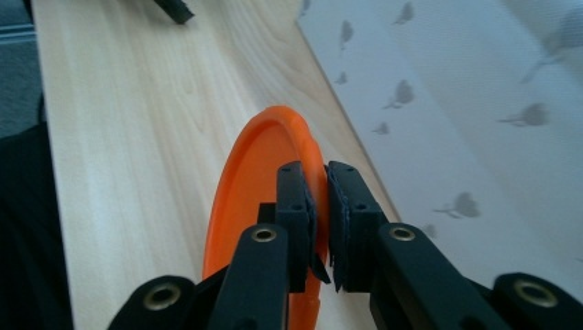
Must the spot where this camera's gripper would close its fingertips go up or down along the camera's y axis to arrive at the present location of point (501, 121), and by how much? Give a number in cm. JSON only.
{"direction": "up", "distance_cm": 3.1}

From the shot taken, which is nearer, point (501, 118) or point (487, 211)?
point (501, 118)

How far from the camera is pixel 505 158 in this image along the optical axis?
0.172 metres

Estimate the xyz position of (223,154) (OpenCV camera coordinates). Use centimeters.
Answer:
(-6.3, -0.9, 28.2)

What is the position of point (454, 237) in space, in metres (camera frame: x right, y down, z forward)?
(0.122, 0.054, 0.221)

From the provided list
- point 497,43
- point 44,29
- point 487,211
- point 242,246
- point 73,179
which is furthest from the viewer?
point 44,29

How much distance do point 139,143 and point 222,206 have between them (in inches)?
4.42

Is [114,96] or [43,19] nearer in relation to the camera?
[114,96]

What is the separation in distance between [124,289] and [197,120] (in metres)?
0.158

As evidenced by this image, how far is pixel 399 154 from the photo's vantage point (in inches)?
10.16

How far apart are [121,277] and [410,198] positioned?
238mm

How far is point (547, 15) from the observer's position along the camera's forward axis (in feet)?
0.456

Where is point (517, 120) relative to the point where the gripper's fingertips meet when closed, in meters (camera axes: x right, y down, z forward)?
(0.113, -0.031, 0.048)

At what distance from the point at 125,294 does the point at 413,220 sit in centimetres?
23.5

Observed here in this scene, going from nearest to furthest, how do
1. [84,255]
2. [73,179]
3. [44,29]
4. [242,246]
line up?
[242,246], [84,255], [73,179], [44,29]

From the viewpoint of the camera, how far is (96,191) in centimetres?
24.7

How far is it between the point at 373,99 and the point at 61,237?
1.066 feet

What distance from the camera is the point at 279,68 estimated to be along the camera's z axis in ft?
1.133

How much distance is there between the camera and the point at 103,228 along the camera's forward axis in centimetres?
23.5

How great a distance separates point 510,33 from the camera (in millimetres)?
153

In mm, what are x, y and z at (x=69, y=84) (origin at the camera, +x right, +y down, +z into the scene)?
(-217, -78, 290)

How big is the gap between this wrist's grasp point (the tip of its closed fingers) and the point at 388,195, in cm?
19.2

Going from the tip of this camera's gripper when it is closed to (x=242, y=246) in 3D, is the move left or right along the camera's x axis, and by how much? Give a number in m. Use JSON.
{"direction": "left", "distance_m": 0.020}

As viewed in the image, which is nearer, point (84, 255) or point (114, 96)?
point (84, 255)

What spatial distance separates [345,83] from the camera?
30.8 cm

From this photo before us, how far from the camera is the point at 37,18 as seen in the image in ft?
1.052

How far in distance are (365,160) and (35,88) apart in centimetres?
122.5
